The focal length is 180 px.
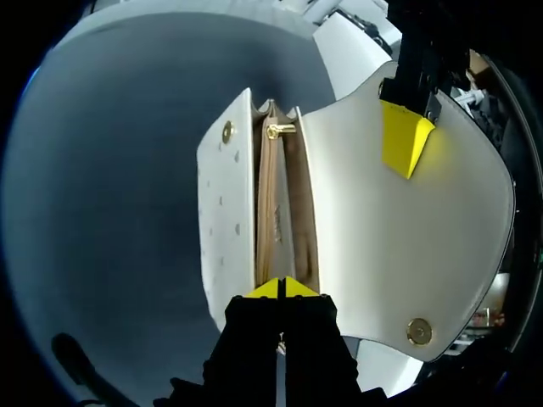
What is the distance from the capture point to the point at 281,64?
0.966 ft

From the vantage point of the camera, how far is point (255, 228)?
102 mm

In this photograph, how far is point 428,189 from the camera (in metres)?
0.074

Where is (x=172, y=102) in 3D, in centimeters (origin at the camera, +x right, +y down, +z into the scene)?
(-15.4, -15.5, 18.7)

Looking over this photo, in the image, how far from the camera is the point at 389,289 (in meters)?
0.098

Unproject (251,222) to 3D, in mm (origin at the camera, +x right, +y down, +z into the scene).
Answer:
(-16, 6, 99)

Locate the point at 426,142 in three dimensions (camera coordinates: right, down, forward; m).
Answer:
(0.081, -0.039, 0.071)

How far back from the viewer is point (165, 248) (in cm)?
17.3

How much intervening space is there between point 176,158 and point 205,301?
7.03 inches

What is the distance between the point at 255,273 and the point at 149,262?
15.0 cm

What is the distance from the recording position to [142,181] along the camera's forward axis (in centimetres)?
16.6

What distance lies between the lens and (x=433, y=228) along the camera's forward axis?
72mm

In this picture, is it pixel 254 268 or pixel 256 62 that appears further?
pixel 256 62

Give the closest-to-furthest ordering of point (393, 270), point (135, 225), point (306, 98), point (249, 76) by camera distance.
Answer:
point (393, 270) → point (135, 225) → point (249, 76) → point (306, 98)

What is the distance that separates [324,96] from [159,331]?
20.51 inches

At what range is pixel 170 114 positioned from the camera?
186 mm

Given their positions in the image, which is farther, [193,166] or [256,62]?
[256,62]

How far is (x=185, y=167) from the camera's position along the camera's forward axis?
0.637ft

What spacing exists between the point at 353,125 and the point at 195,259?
8.19 inches

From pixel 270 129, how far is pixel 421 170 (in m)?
0.100

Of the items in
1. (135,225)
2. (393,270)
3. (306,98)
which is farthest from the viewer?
(306,98)

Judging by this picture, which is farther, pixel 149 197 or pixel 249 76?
pixel 249 76

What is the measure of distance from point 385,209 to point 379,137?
0.046 meters
